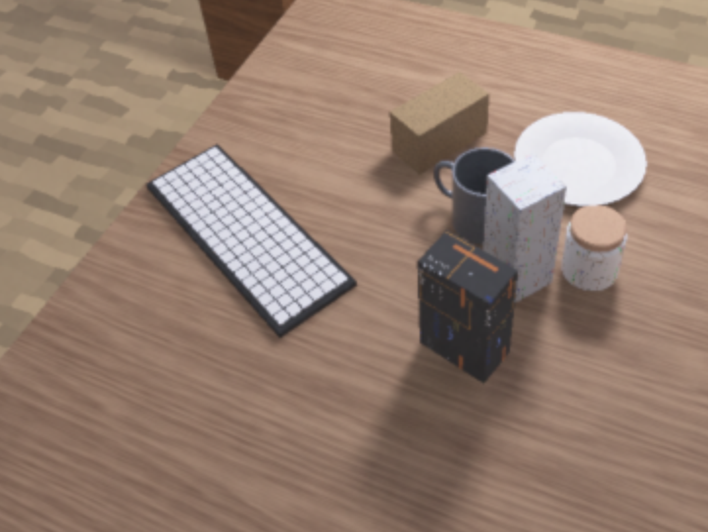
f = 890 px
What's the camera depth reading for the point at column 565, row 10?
It's 2.68 m away.
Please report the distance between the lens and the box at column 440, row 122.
The box at column 440, row 122 sits about 1.29 m away.
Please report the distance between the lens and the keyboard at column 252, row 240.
Somewhere near 1.27 m.
